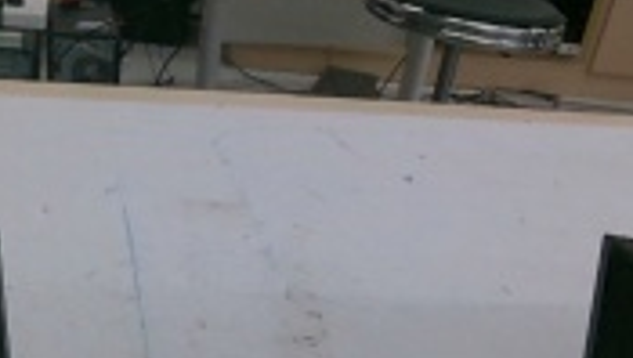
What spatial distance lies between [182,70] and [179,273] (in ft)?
8.17

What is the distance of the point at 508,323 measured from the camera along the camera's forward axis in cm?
30.1

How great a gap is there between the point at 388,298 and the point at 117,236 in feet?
0.36

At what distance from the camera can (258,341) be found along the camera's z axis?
263mm

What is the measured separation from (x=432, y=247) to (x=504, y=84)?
110.99 inches

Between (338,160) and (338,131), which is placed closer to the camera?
(338,160)

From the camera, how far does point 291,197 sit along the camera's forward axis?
1.213ft

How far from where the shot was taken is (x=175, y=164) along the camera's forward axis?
383 millimetres

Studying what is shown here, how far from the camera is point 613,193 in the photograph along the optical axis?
43.5 cm

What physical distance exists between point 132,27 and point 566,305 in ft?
8.86

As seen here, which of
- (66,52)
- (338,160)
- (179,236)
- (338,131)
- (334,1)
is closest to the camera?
(179,236)

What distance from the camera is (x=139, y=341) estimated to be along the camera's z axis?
251mm

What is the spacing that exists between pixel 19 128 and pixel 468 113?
28.0cm

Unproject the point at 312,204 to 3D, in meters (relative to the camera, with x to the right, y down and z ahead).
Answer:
(-0.003, 0.012, 0.366)

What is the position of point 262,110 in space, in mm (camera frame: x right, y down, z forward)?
(-33, -40, 468)

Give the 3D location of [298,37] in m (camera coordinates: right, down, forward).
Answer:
(-0.072, -0.492, 2.823)

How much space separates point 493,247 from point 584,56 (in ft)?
9.55

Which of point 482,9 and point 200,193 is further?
point 482,9

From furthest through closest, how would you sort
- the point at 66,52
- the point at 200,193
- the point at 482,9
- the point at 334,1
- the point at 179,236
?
1. the point at 334,1
2. the point at 66,52
3. the point at 482,9
4. the point at 200,193
5. the point at 179,236

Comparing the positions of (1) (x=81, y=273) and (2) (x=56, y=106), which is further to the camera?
(2) (x=56, y=106)

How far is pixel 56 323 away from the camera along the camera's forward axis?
9.94 inches

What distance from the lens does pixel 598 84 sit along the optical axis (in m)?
3.14

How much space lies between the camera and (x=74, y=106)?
0.43 metres
